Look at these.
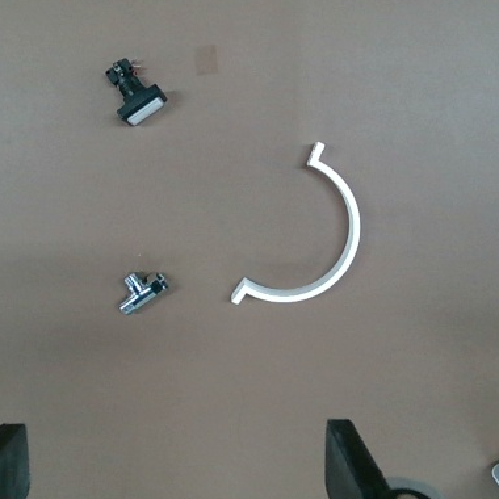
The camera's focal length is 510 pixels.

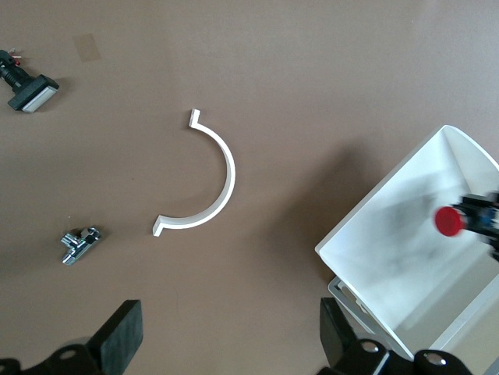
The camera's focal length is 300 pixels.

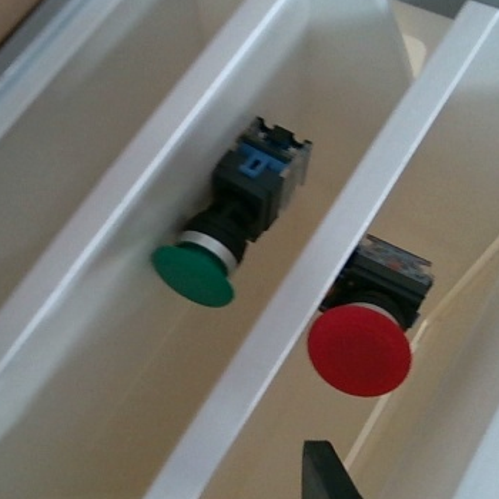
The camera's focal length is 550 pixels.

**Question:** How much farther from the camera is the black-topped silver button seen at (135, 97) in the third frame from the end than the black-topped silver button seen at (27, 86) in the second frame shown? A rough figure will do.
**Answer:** 180 mm

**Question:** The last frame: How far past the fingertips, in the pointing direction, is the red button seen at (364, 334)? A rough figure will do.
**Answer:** 40 mm

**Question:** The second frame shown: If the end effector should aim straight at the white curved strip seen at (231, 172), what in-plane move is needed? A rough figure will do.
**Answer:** 21 mm to the left, 63 mm up

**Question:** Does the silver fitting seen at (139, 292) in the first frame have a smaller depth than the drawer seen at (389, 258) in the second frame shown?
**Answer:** no

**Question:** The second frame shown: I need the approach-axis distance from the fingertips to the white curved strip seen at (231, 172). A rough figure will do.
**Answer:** 298 mm

